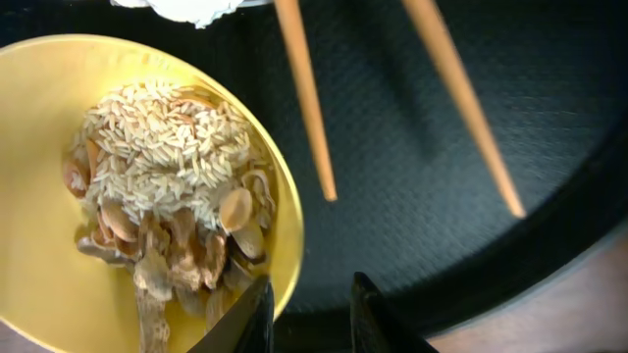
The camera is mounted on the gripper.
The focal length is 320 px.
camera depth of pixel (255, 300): 7.5 cm
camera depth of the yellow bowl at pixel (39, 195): 13.6 cm
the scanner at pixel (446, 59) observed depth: Not in the image
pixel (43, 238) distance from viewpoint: 13.7 cm
